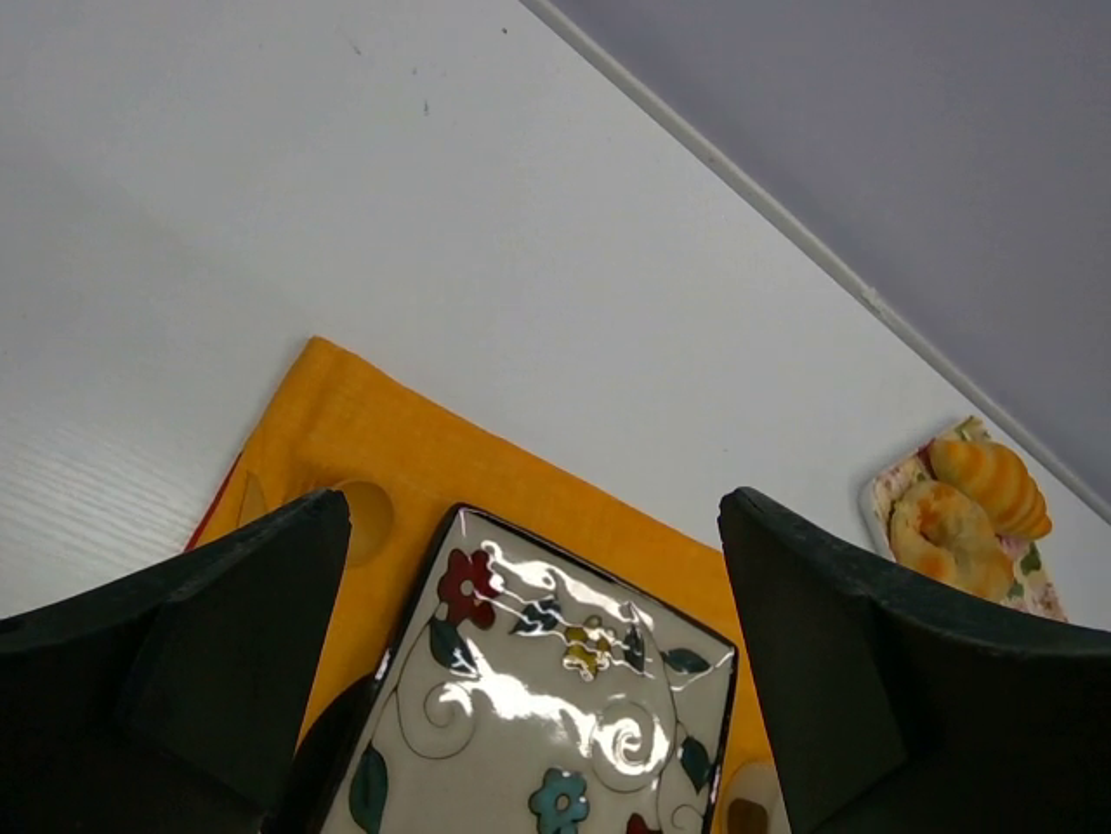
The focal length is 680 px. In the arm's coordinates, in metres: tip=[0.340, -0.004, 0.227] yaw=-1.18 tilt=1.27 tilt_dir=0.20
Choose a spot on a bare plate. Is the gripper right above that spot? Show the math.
Bare plate: pixel (539, 713)
Going straight down, the gripper lands at: (324, 587)
Offset right in the image: about 0.114 m
Offset up in the image: about -0.060 m
Image right, in the arm's axes = (cos(yaw), sin(yaw)) = (cos(-1.18), sin(-1.18)) = (0.381, -0.925)
Image up, in the arm's axes = (-sin(yaw), cos(yaw)) = (0.925, 0.381)
Move = offset right * image right + offset up * image up = 0.114 * (0.381, -0.925) + (-0.060) * (0.925, 0.381) = (-0.012, -0.128) m
Target = tip + move = (0.340, -0.004) + (-0.012, -0.128) = (0.328, -0.132) m
Length of the move = sqrt((-0.012)^2 + (-0.128)^2) = 0.129 m
Lined up (within 0.02 m)? 0.129 >= 0.02, so no
